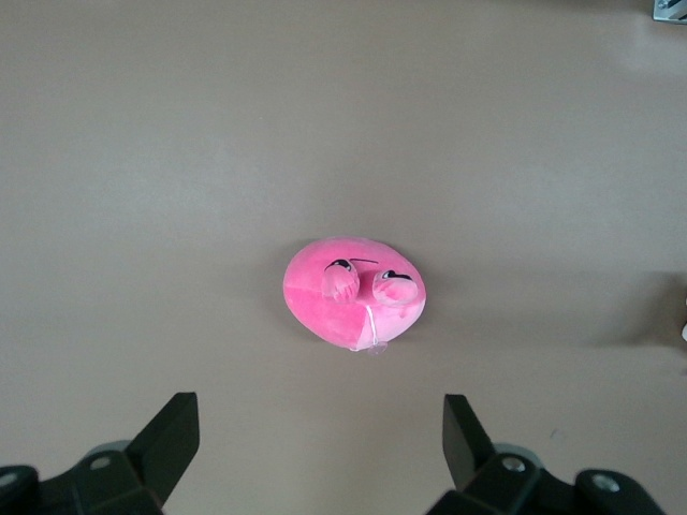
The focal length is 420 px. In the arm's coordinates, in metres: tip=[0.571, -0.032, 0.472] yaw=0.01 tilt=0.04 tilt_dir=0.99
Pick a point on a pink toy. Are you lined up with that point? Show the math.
Pink toy: at (354, 293)
Spot straight below the gripper: (332, 301)
Error right in the picture: about 0.026 m
Error up in the picture: about 0.010 m
Picture right, in the arm's axes = (cos(yaw), sin(yaw)) = (cos(0.01), sin(0.01)) = (1.000, 0.010)
Picture up, in the arm's axes = (-sin(yaw), cos(yaw)) = (-0.010, 1.000)
Move = error right * picture right + error up * picture up = 0.026 * (1.000, 0.010) + 0.010 * (-0.010, 1.000) = (0.026, 0.010) m
New position = tip + move = (0.571, -0.032) + (0.026, 0.010) = (0.597, -0.022) m
Length of the move = sqrt(0.026^2 + 0.010^2) = 0.028 m
Lined up (within 0.02 m)? 0.028 >= 0.02, so no
